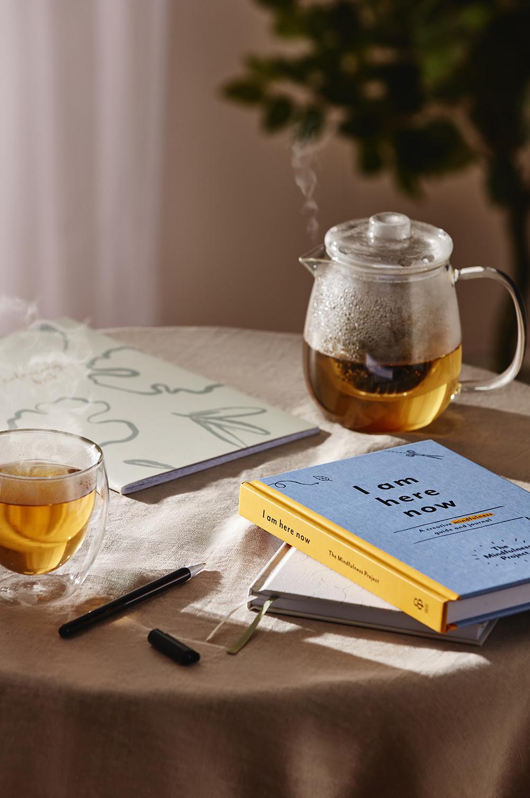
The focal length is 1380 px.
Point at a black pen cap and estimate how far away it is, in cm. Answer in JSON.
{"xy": [173, 647], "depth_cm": 83.8}
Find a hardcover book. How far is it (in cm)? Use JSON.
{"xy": [338, 599], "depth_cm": 87.7}
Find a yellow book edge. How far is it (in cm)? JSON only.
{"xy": [348, 555], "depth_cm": 89.5}
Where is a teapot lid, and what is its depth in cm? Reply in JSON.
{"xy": [388, 244], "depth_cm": 112.3}
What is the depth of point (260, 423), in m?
1.19
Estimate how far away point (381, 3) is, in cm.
69.7
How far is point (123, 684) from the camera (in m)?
0.81
